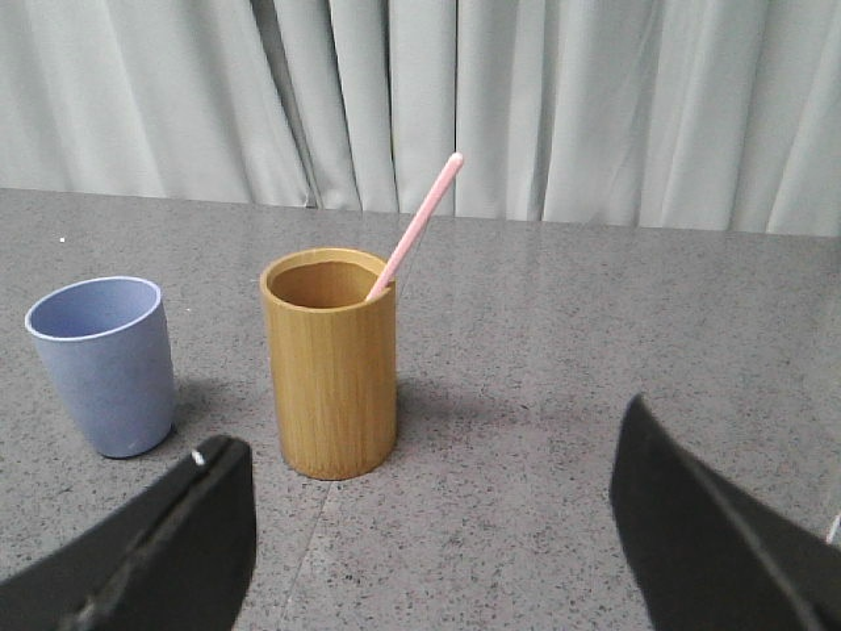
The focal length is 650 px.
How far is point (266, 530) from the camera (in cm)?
39.1
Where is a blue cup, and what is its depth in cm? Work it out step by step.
Position in the image: (92, 316)
Edges: (88, 280), (118, 456)
Apparent size = sqrt((118 - 88)**2 + (456 - 280)**2) = 179 px
Real size ~ 12.0 cm
Depth = focal length * real size / apparent size = 650 * 12.0 / 179 = 43.6 cm
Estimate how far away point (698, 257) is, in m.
0.71
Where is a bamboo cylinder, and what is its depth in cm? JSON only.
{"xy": [331, 338], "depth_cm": 36.6}
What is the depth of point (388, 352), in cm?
40.1
